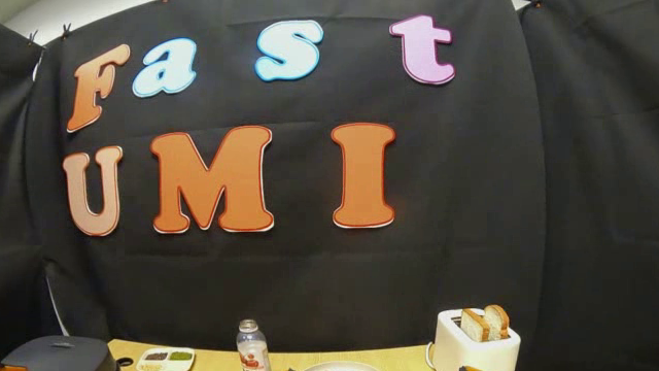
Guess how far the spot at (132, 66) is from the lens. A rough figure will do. 89 cm
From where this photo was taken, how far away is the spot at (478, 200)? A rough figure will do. 87 cm
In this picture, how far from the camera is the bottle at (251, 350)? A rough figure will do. 57 cm
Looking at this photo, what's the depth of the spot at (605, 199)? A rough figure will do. 64 cm
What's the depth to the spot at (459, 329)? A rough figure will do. 53 cm
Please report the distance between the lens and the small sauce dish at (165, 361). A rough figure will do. 68 cm
